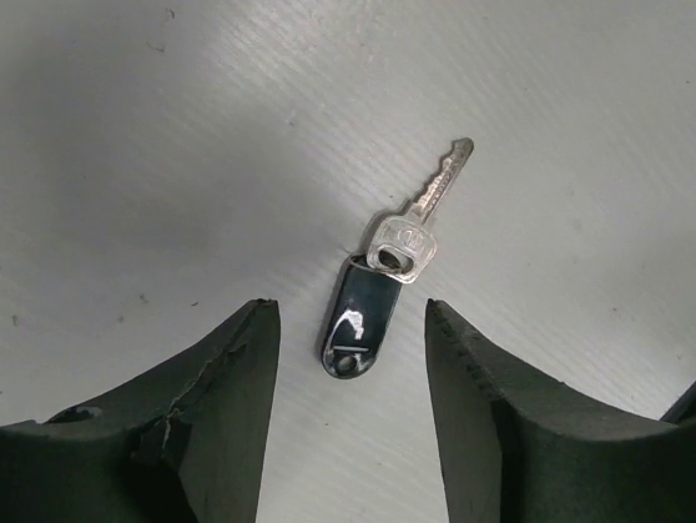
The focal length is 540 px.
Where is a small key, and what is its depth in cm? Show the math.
Position in the image: (402, 247)
Opposite edges: (389, 275), (445, 156)
Apparent size = √((445 - 389)² + (275 - 156)²) = 132 px
True size ≈ 4.3 cm
Depth = focal length × true size / apparent size = 540 × 4.3 / 132 = 17.6 cm
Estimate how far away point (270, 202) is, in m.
0.163
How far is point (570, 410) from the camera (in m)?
0.073
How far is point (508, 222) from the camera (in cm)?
19.1
